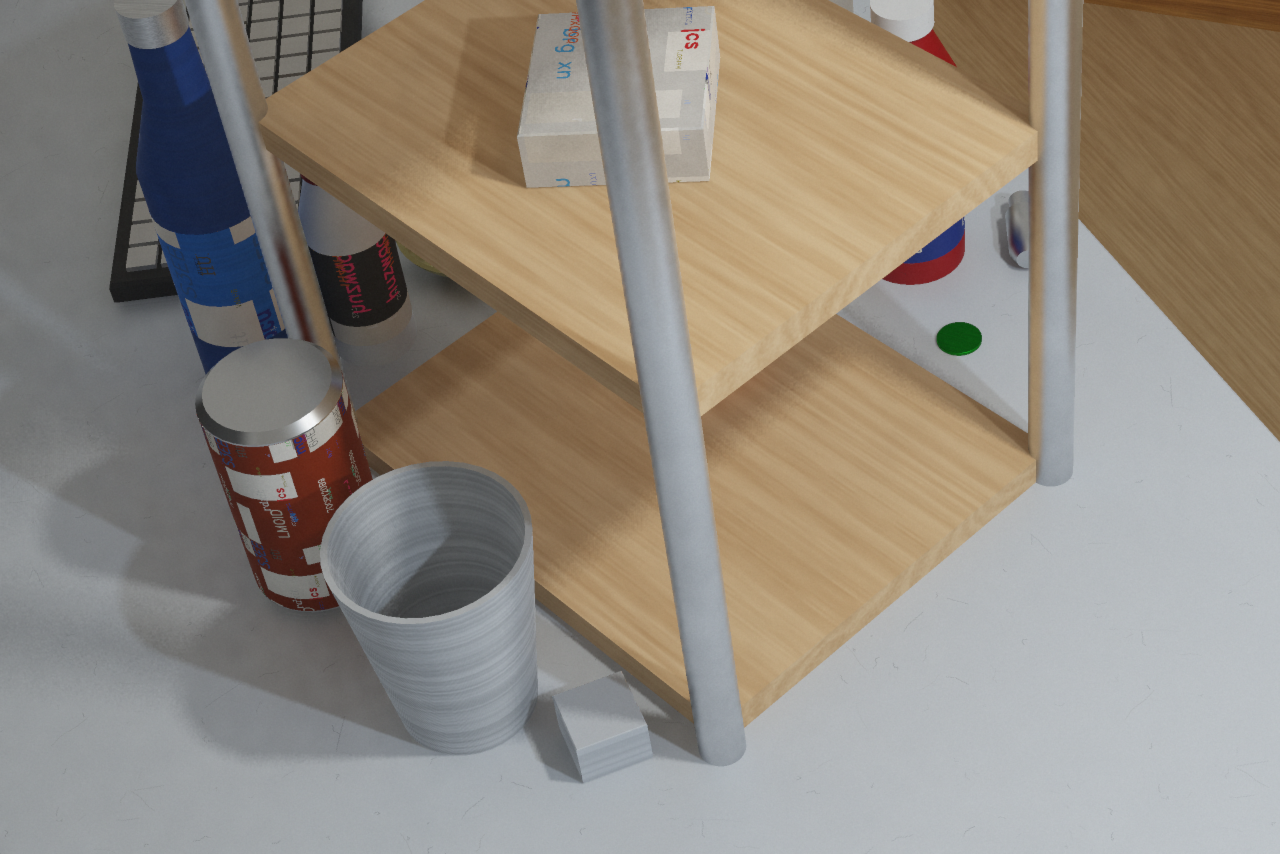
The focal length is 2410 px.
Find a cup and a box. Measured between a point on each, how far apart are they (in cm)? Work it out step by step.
Cup: at (435, 568), depth ≈ 107.0 cm
Box: at (568, 109), depth ≈ 98.0 cm
Offset across the image ≈ 20.1 cm
Depth offset = 107.0 − 98.0 = 9.0 cm
Total distance = √(offset across the image² + depth offset²) = √(20.1² + 9.0²) = 22.0 cm
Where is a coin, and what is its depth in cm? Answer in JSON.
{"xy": [959, 338], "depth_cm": 120.2}
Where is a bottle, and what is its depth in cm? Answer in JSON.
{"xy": [357, 280], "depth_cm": 119.7}
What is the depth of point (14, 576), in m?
1.17
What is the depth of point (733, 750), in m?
1.04
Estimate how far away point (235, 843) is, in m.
1.04
